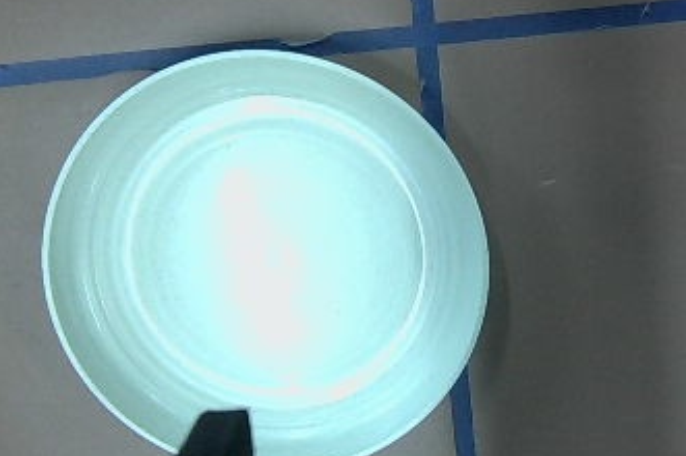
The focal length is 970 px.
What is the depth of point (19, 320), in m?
0.462
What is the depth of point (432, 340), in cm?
45.7
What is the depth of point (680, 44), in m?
0.442
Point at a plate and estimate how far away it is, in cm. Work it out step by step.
Position in the image: (264, 243)
Edges: (48, 206), (480, 314)
Apparent size = sqrt((480 - 48)**2 + (314 - 206)**2) = 445 px
Real size ~ 19.9 cm
Distance from the camera = focal length * real size / apparent size = 970 * 19.9 / 445 = 43.4 cm
